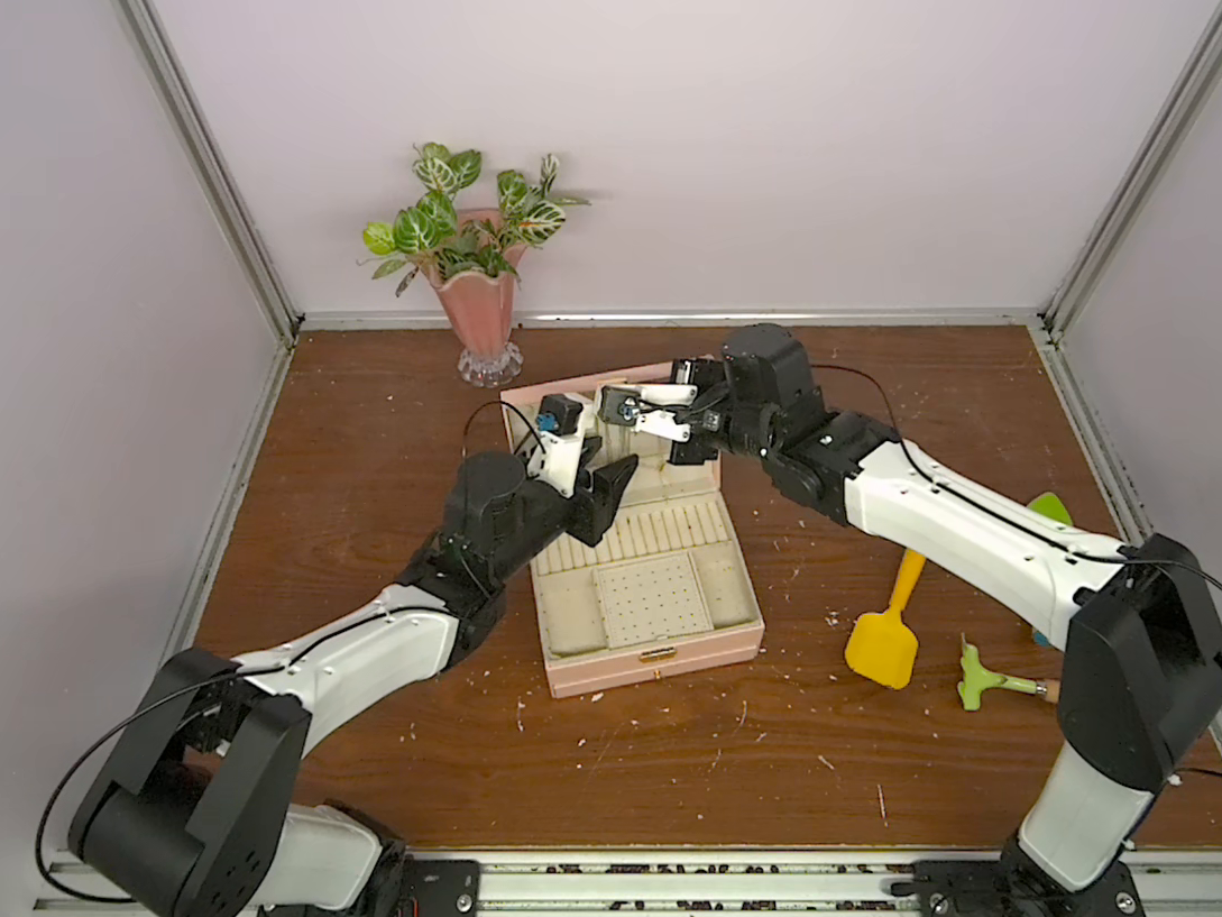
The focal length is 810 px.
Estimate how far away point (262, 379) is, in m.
1.239
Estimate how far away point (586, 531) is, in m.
0.770
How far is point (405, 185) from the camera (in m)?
0.987
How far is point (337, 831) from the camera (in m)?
0.600
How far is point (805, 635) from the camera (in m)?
0.922
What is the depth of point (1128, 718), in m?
0.461
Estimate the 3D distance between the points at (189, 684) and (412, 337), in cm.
81.0
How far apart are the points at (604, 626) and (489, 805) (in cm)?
20.7
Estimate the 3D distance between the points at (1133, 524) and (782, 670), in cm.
52.7
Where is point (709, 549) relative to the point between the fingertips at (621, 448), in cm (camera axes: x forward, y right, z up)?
6.7, 9.9, -11.8
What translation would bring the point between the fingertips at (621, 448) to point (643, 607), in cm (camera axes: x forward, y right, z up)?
2.0, 2.4, -17.0
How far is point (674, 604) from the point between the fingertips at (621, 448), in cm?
17.7
